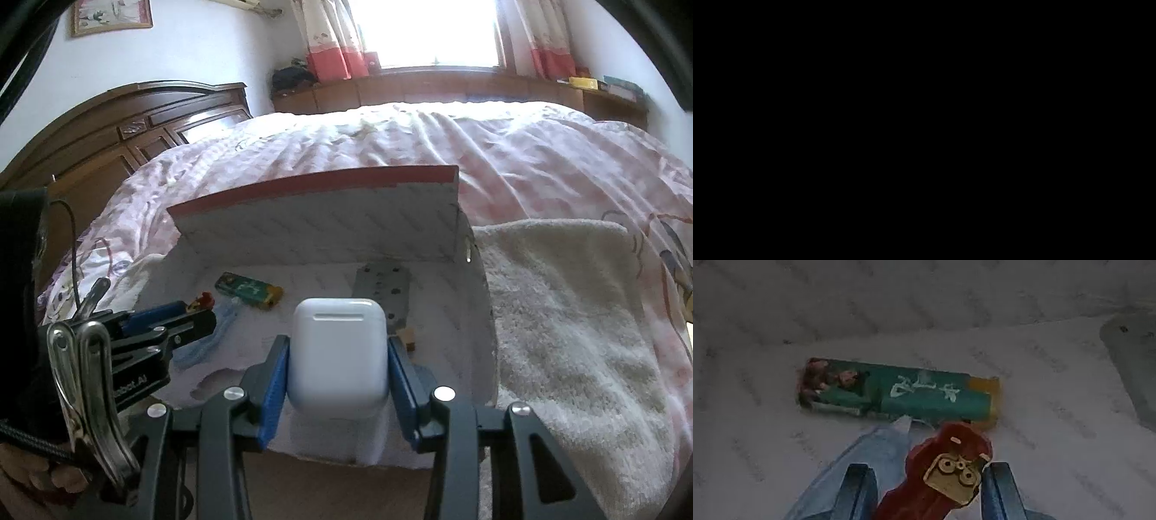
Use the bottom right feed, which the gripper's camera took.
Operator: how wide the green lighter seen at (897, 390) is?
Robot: Approx. 2.2 centimeters
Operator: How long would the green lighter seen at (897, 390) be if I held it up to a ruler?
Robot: Approx. 7.9 centimeters
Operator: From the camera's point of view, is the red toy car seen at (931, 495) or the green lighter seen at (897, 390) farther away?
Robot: The green lighter
